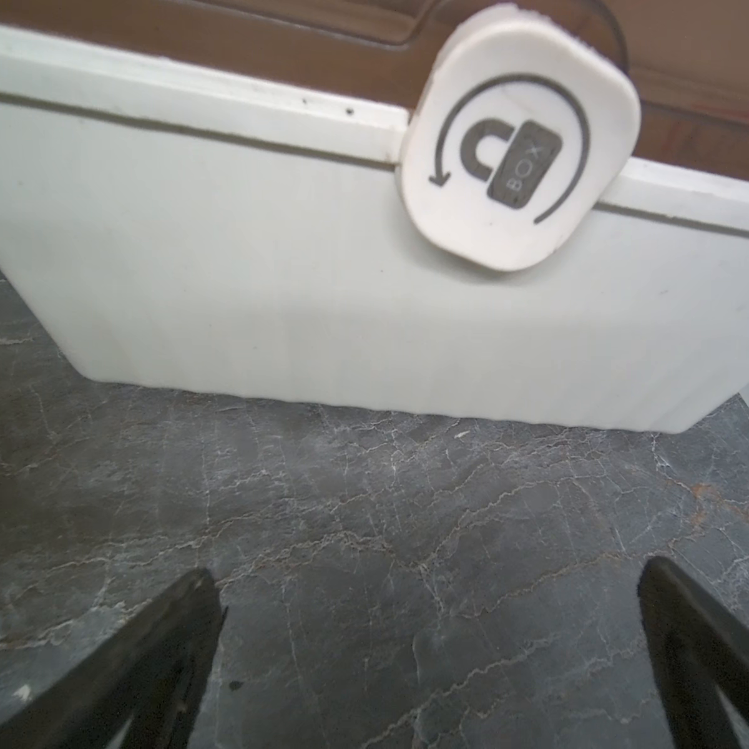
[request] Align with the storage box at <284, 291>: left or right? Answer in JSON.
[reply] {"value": "left"}
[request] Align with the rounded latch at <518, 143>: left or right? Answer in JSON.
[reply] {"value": "right"}
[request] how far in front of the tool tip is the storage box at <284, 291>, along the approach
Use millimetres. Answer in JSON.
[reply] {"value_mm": 78}
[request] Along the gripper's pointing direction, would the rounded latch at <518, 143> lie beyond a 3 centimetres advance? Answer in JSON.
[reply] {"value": true}
